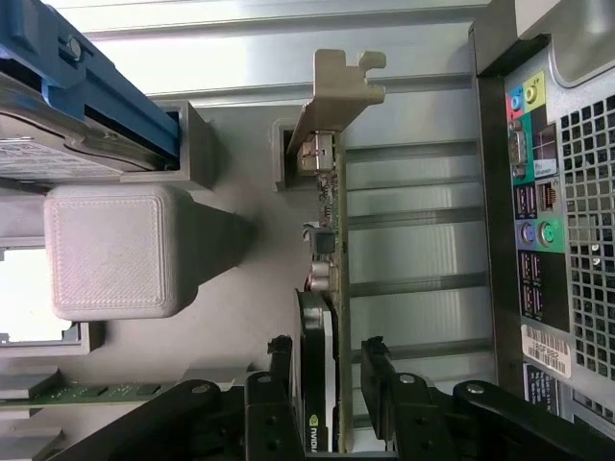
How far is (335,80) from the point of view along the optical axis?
0.097 m

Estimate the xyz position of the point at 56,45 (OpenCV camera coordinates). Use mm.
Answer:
(-57, -44, 86)

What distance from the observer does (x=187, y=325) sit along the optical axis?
21.8 cm

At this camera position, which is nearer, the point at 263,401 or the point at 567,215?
the point at 263,401

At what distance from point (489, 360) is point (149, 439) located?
0.207m

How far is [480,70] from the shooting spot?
0.662 feet

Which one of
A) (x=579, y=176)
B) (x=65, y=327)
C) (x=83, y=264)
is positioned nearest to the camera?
(x=83, y=264)

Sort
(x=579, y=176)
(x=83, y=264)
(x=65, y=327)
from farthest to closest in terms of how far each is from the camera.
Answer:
(x=65, y=327), (x=579, y=176), (x=83, y=264)

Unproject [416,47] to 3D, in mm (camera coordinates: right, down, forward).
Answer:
(65, -112, 223)

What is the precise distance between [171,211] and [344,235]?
2.98 inches

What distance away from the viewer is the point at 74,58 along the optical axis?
9.4 cm

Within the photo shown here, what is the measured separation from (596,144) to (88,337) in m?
0.256

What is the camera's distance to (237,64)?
22.3 cm

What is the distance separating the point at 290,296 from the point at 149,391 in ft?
0.301

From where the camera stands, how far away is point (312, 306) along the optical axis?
0.148 meters

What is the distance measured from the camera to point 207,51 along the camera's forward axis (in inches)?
8.77

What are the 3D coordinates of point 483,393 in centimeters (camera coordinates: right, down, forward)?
(4.7, 4.2, 9.9)

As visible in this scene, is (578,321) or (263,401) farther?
(578,321)

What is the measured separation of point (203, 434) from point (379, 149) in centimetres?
17.9

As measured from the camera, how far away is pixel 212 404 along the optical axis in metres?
0.096

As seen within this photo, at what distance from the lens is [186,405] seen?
0.092m

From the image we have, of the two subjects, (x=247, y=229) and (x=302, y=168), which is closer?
(x=302, y=168)

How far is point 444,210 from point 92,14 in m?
0.240
